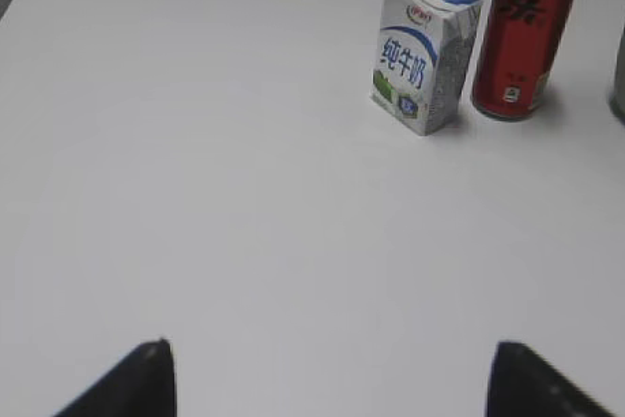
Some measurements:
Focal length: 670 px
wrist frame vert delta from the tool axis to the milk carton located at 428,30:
Up: 2.5 cm
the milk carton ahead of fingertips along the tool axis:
36.3 cm
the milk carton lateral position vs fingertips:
Right: 7.1 cm
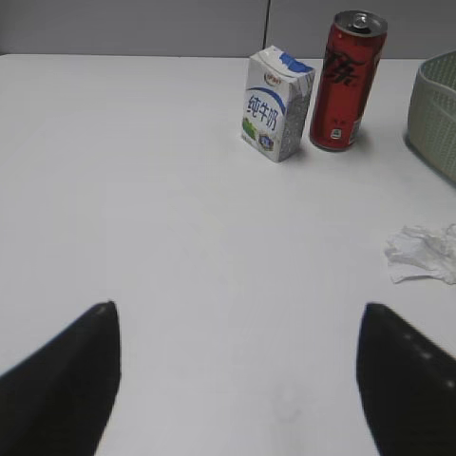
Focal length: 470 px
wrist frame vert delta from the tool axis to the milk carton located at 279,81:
Up: 2.9 cm
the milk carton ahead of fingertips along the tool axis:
36.3 cm
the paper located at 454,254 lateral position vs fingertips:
Right: 20.0 cm
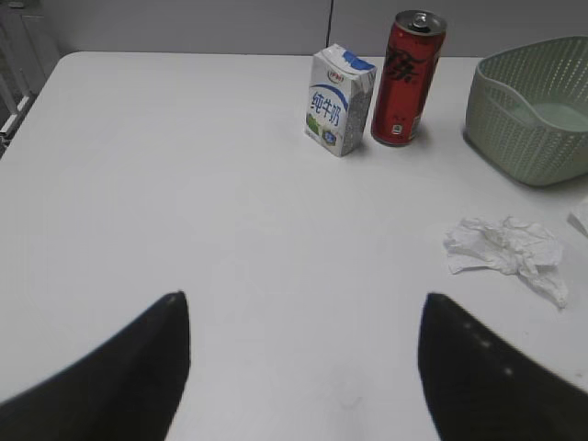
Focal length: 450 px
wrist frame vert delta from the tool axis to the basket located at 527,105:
Up: 0.5 cm
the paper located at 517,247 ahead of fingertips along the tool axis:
28.0 cm
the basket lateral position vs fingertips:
Right: 22.0 cm
